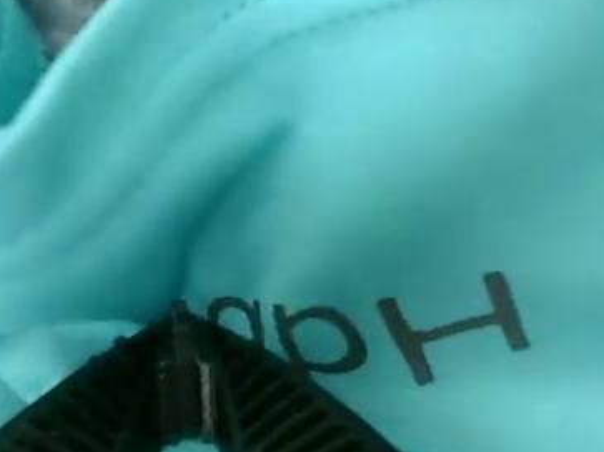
(1) How far from the camera would you say pixel (138, 167) is?
Solution: 9.9cm.
(2) How far off is pixel (500, 34) from whoever took this picture?
Solution: 9.3cm.
(3) Determine the distance from pixel (257, 397) to pixel (138, 167).
Solution: 3.5cm.
(4) Can you measure pixel (385, 15) to pixel (167, 388)?
Solution: 6.0cm.
(5) What is the distance between the camera and pixel (167, 388)?
Solution: 11.1cm.
(6) What's the range from the camera to pixel (385, 15)?
Solution: 9.3cm.
(7) From where this photo was taken, how far away is pixel (408, 181)?
Solution: 10.2cm.
